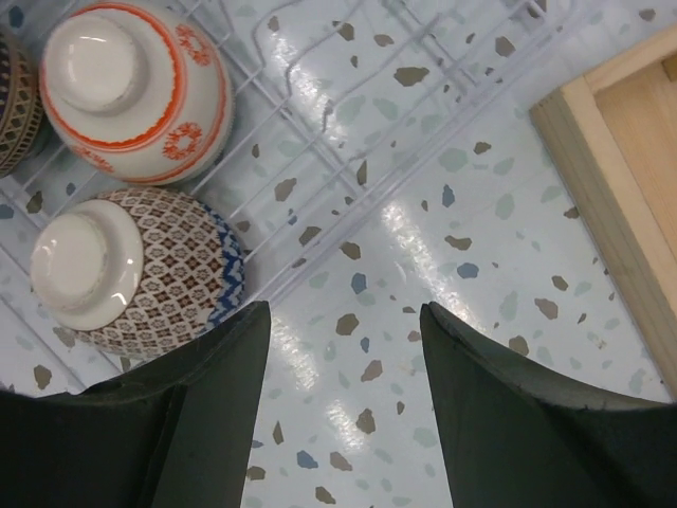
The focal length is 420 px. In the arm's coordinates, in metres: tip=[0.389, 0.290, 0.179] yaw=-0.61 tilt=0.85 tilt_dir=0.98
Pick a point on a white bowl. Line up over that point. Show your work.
White bowl: at (138, 90)
Spot straight below the gripper: (350, 279)
Offset right in the image ≈ -0.108 m
Offset up in the image ≈ 0.104 m
Image right, in the arm's axes = (cos(yaw), sin(yaw)) = (cos(-0.61), sin(-0.61)) = (0.820, -0.573)
Image up, in the arm's axes = (-sin(yaw), cos(yaw)) = (0.573, 0.820)
Move = offset right × image right + offset up × image up = -0.108 × (0.820, -0.573) + 0.104 × (0.573, 0.820) = (-0.029, 0.147) m
New position = tip + move = (0.389, 0.290) + (-0.029, 0.147) = (0.360, 0.437) m
Length of the move = √((-0.029)² + 0.147²) = 0.150 m
Lined up before moving (within 0.02 m)? 0.150 ≥ 0.02, so no
